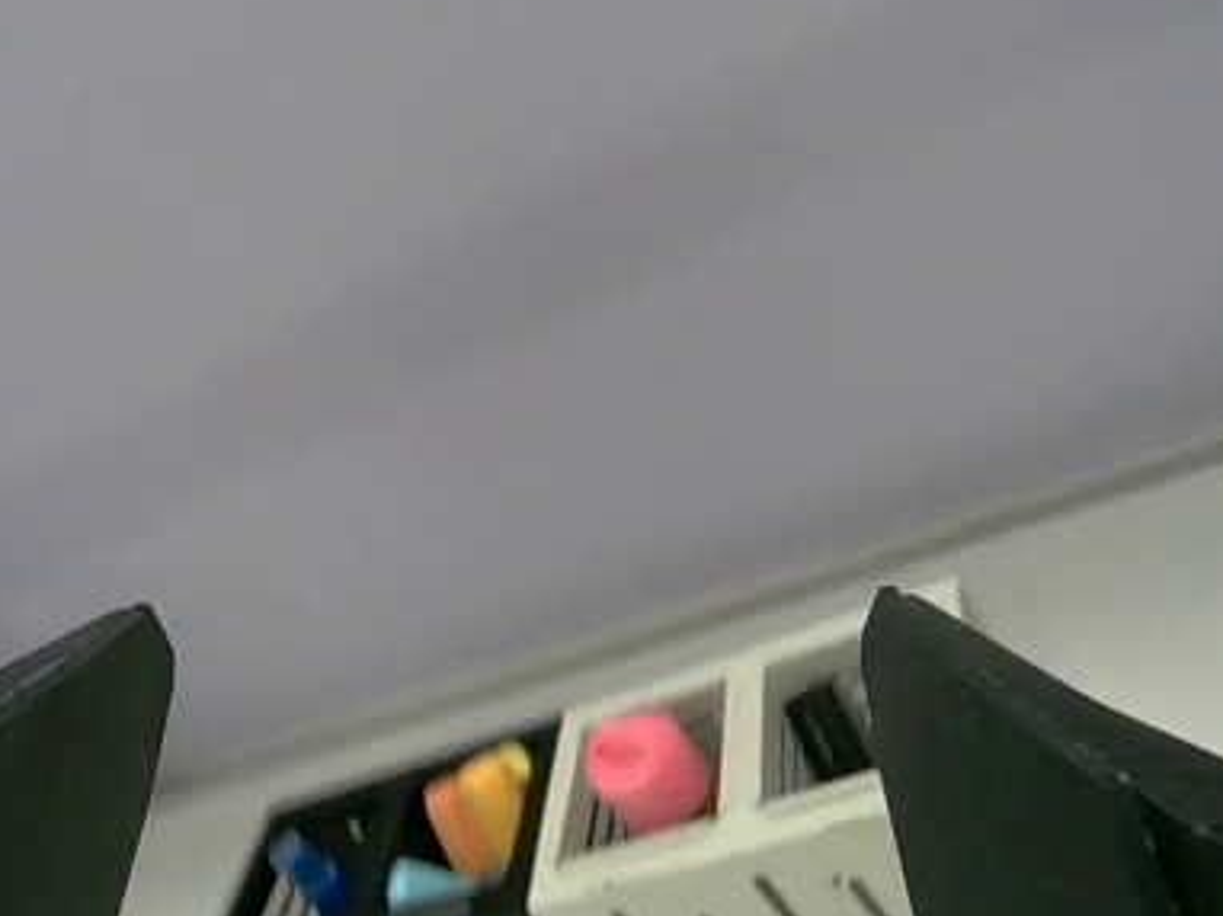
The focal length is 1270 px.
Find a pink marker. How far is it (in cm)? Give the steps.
Location: (648, 767)
Opposite edges: (622, 718), (675, 824)
Apparent size = √((675 - 622)² + (824 - 718)²) = 119 px
Actual size ≈ 4.5 cm
Depth = focal length × actual size / apparent size = 1270 × 4.5 / 119 = 48.0 cm
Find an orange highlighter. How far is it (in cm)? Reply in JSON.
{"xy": [475, 805], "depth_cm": 55.5}
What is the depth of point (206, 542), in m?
0.923
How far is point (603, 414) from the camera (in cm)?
76.8
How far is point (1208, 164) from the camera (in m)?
0.591
